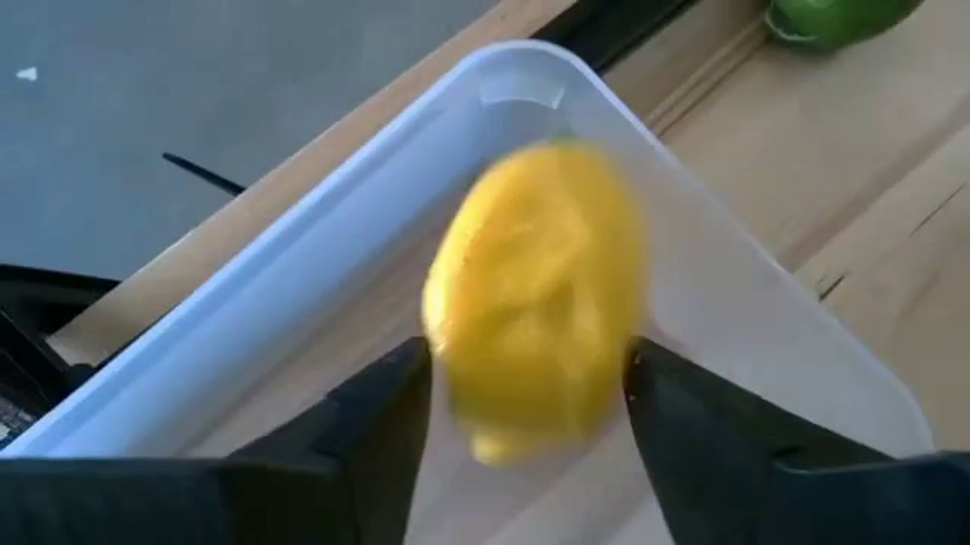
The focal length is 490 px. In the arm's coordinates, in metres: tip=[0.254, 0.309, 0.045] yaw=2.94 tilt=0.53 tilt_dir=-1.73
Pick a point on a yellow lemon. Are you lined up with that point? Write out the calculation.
Yellow lemon: at (531, 288)
Going straight down, the gripper lands at: (533, 361)
Error right in the image: about 0.000 m
Error up in the image: about 0.015 m
Image right, in the arm's axes = (cos(yaw), sin(yaw)) = (cos(2.94), sin(2.94)) = (-0.980, 0.200)
Image up, in the arm's axes = (-sin(yaw), cos(yaw)) = (-0.200, -0.980)
Move = error right * image right + error up * image up = 0.000 * (-0.980, 0.200) + 0.015 * (-0.200, -0.980) = (-0.003, -0.015) m
New position = tip + move = (0.254, 0.309) + (-0.003, -0.015) = (0.251, 0.294) m
Distance to move = sqrt((-0.003)^2 + (-0.015)^2) = 0.015 m
Lined up (within 0.02 m)? 0.015 < 0.02, so yes
